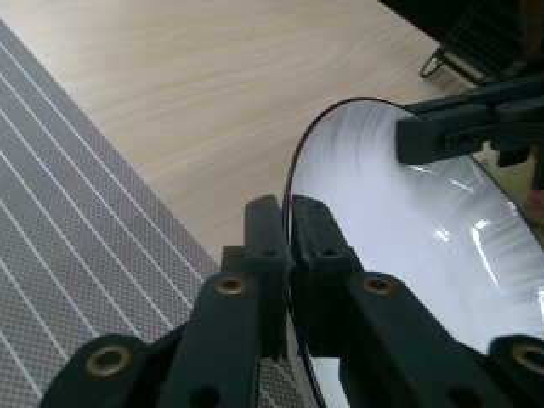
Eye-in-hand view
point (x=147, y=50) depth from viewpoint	272 mm.
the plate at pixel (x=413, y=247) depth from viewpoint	190 mm.
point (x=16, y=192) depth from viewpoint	167 mm.
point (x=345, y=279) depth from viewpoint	78 mm.
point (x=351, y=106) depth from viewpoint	172 mm.
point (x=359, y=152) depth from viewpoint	184 mm.
